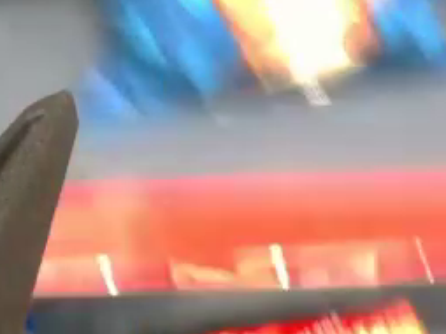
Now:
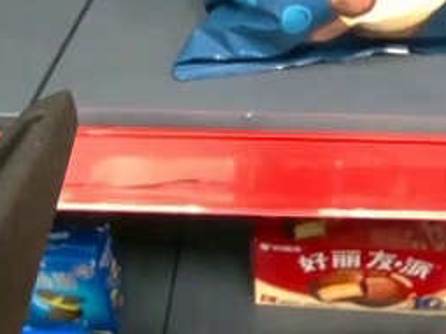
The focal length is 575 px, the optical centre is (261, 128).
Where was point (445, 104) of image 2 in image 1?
[359, 149]
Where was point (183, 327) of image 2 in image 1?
[102, 320]
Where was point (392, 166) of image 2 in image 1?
[307, 216]
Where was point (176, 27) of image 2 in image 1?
[70, 56]
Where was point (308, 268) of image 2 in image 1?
hidden
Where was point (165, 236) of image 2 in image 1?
hidden
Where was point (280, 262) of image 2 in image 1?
hidden
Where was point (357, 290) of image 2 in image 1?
hidden
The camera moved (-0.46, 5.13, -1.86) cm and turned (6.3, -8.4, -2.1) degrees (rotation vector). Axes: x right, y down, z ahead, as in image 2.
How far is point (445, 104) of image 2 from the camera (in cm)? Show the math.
Match in image 1: (359, 149)
Lens distortion: small
Corrected for the turn = (359, 149) rotated by (-6.3, 8.4, 2.1) degrees = (448, 220)
Disparity in y = 220 - 104 = 116 px
Pixels from centre = 220 - 128 = 92 px
Depth = (focal length * move down - pixels from centre * move ahead) / disparity = (575 * 5.13 - 92 * (-1.86)) / 116 = (2949.75 - (-171.12)) / 116 = 3120.87 / 116 = 26.9 cm
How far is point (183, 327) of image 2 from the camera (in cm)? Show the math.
Match in image 1: (102, 320)
Lens distortion: small
Corrected for the turn = (102, 320) rotated by (-6.3, 8.4, 2.1) degrees = (177, 382)
Disparity in y = 382 - 327 = 55 px
Pixels from centre = 382 - 128 = 254 px
Depth = (focal length * move down - pixels from centre * move ahead) / disparity = (575 * 5.13 - 254 * (-1.86)) / 55 = (2949.75 - (-472.44)) / 55 = 3422.19 / 55 = 62.2 cm
